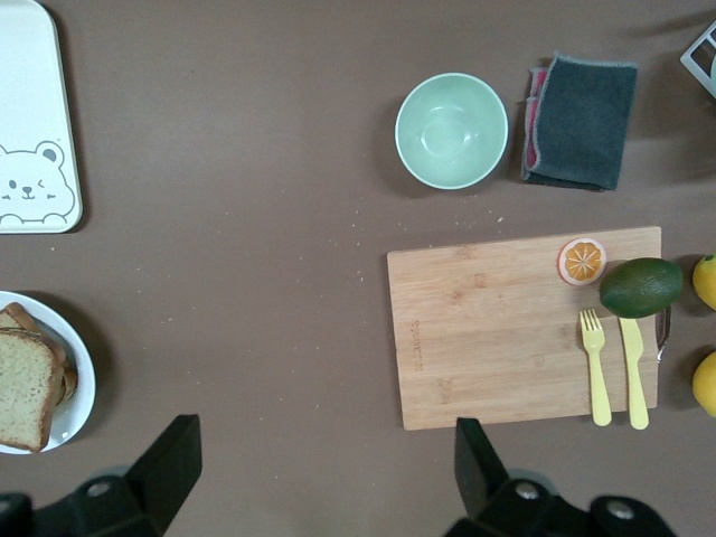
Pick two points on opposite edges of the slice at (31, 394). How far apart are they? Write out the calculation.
Real size ≈ 14.5 cm
Opposite edges: (31, 332), (31, 450)
Size in the image = 450 - 332 = 118 px
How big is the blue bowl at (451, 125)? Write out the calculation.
Real size ≈ 12.0 cm
Opposite edges: (451, 73), (451, 188)
Size in the image = 188 - 73 = 115 px
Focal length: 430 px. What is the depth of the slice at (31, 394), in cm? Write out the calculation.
Depth = focal length * real size / size in the image = 430 * 14.5 / 118 = 52.8 cm
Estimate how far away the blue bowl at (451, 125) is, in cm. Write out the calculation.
Depth = focal length * real size / size in the image = 430 * 12.0 / 115 = 44.9 cm
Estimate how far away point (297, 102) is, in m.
0.513
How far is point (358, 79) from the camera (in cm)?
50.6
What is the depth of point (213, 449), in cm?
60.1
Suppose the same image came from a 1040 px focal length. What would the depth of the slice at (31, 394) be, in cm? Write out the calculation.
Depth = focal length * real size / size in the image = 1040 * 14.5 / 118 = 127.8 cm
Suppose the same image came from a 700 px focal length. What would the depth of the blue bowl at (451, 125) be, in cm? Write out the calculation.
Depth = focal length * real size / size in the image = 700 * 12.0 / 115 = 73.0 cm
